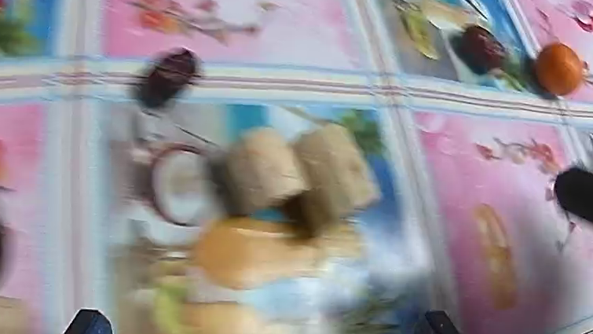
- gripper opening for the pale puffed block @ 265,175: 25 millimeters
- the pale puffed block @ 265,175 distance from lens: 168 millimeters
